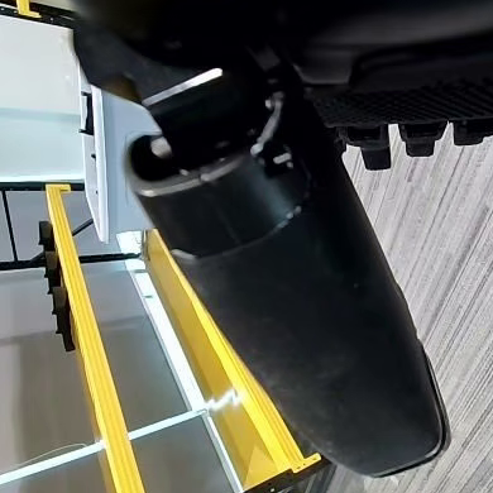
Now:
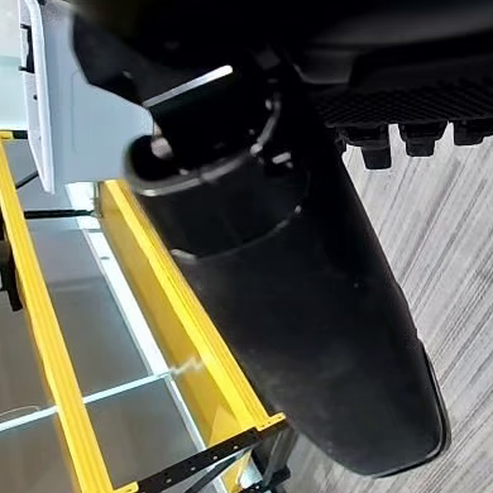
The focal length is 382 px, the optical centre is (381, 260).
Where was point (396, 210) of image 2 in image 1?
[427, 252]
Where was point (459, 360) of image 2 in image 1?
out of view
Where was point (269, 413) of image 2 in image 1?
[304, 455]
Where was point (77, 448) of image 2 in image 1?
[124, 488]
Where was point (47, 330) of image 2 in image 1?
[98, 371]
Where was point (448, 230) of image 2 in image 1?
[479, 273]
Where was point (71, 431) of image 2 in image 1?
[116, 466]
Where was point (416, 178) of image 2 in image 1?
[446, 223]
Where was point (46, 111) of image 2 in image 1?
[103, 169]
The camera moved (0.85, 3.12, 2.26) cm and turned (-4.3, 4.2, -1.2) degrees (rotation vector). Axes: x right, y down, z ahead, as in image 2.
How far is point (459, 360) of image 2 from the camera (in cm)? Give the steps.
In image 1: out of view, so can't triangulate
Depth by eye ≈ 79.6 cm
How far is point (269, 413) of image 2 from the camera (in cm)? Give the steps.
In image 1: (304, 455)
Lens distortion: small
Corrected for the turn = (304, 455) rotated by (4.3, -4.2, 1.2) degrees = (274, 421)
Parallax in y = 421 - 413 = 8 px, too small to triangulate
Depth by eye ≈ 112.2 cm
